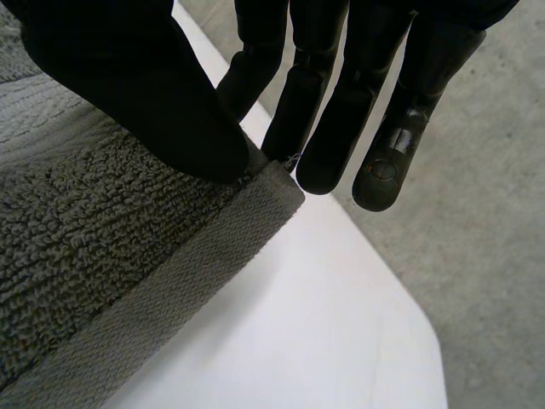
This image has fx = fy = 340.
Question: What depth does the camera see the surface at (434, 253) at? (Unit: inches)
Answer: 20.5

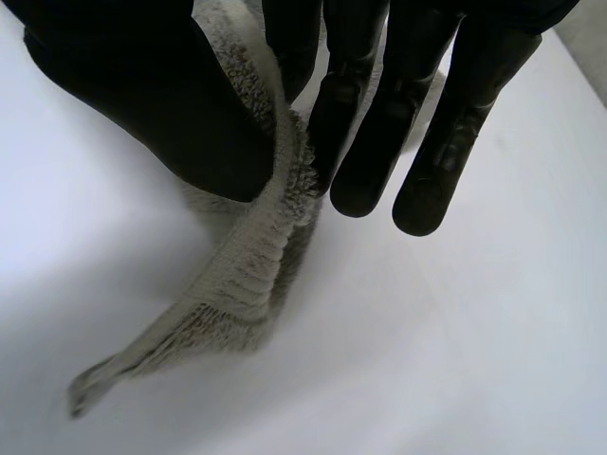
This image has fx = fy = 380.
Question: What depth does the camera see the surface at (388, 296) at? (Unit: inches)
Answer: 10.3

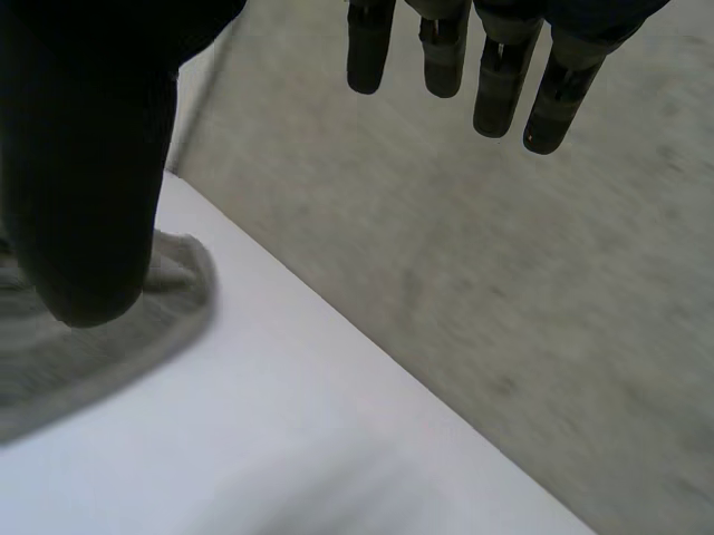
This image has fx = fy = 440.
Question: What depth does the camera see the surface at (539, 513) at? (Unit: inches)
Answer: 19.1

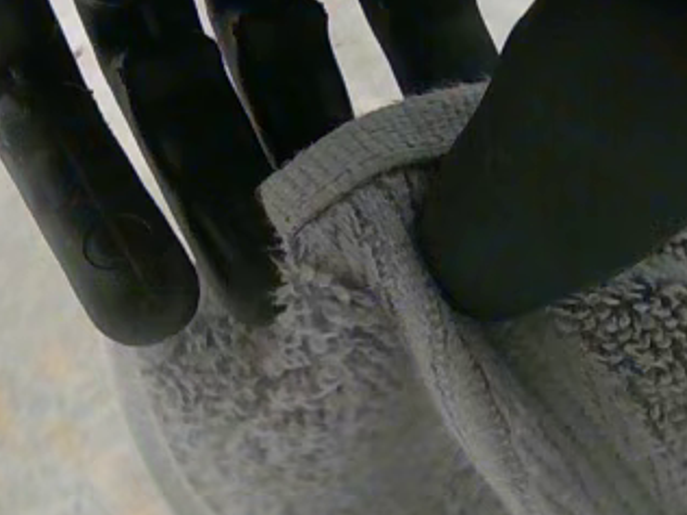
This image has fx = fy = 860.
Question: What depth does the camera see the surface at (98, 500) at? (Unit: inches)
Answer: 25.2

